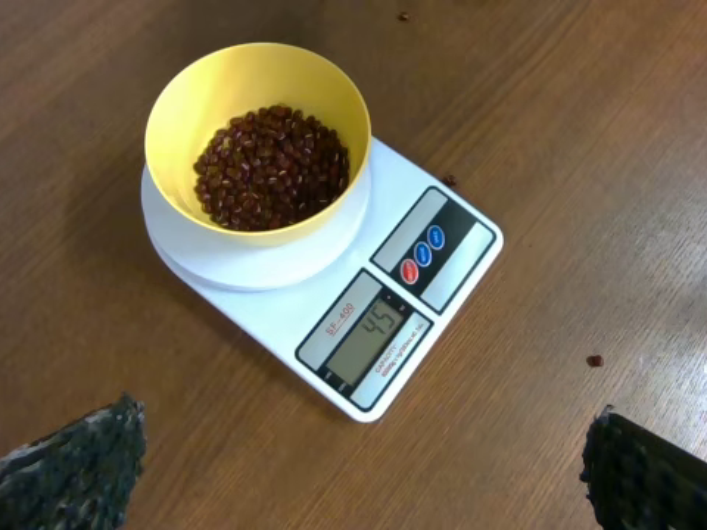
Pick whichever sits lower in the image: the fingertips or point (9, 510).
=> point (9, 510)
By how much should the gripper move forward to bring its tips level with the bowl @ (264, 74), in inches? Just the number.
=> 9.4
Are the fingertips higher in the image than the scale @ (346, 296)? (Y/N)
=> N
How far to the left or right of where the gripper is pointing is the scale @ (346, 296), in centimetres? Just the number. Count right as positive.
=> -1.5
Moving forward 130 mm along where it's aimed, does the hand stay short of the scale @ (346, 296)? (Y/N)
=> Y
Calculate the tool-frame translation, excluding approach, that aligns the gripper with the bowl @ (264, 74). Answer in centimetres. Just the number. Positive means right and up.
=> -6.4, 5.0
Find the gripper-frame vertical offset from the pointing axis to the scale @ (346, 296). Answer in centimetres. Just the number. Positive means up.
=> -7.2
